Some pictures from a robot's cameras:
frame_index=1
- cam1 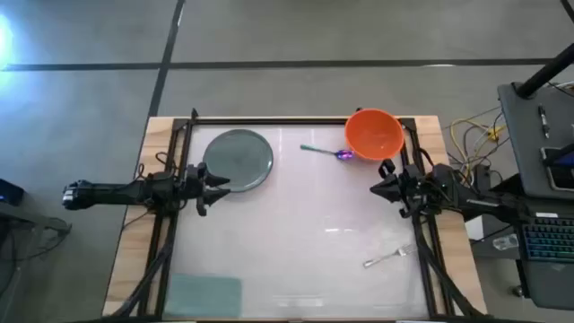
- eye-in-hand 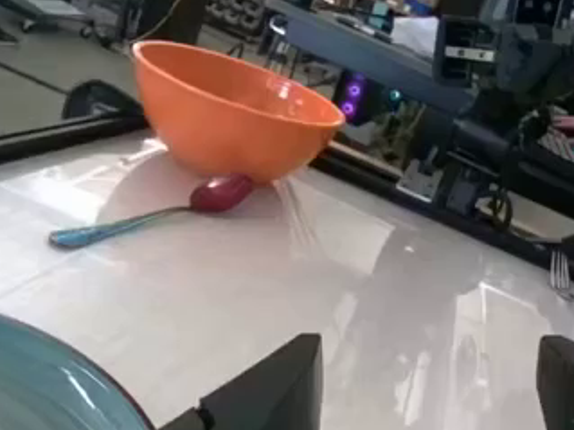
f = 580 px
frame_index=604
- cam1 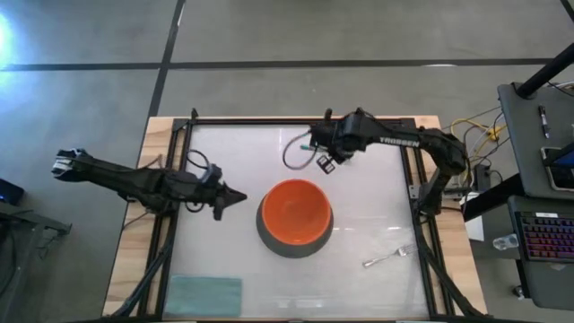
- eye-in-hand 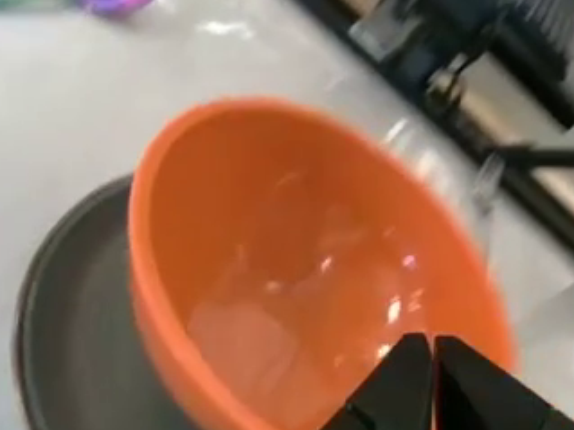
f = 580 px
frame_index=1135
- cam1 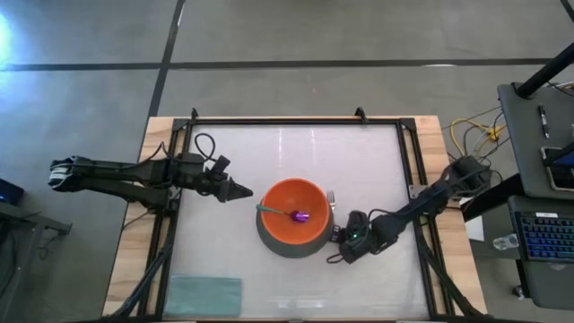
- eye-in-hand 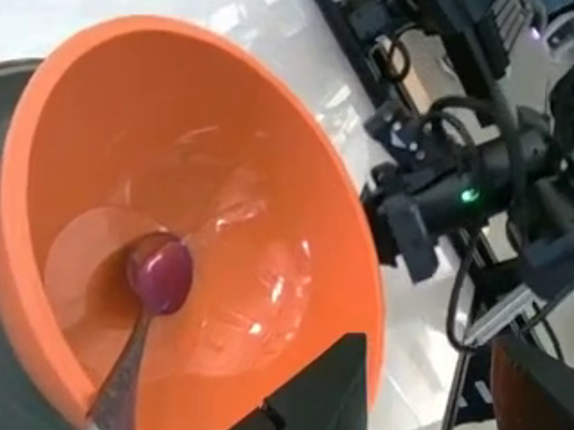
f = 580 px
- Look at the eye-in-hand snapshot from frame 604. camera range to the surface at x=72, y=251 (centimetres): 32
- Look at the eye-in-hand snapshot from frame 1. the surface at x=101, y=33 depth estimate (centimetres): 387
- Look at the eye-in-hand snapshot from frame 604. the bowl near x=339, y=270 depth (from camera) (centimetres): 37
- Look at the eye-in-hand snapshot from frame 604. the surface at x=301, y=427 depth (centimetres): 31
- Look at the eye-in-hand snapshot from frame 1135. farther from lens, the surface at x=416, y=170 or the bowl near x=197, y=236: surface at x=416, y=170
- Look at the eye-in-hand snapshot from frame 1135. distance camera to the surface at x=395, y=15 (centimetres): 62
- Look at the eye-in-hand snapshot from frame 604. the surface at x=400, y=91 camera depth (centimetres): 66
